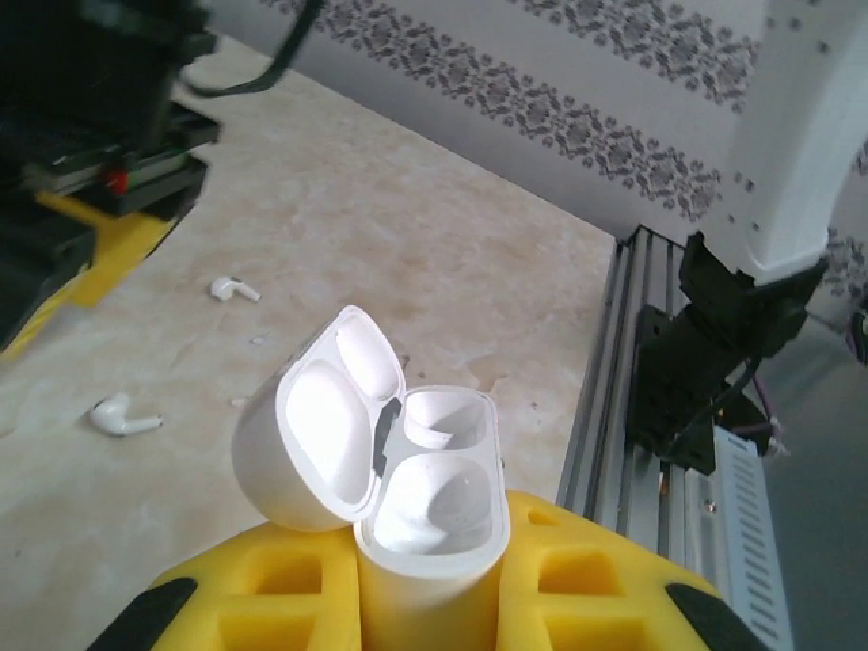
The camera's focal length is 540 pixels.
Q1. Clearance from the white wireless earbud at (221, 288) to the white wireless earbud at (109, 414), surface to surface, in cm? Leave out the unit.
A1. 9

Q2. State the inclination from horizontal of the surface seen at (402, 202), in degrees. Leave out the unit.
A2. 0

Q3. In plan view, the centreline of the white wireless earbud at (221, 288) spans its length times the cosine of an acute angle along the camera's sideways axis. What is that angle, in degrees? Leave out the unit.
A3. 17

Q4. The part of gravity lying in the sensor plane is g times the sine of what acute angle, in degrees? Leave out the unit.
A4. 52

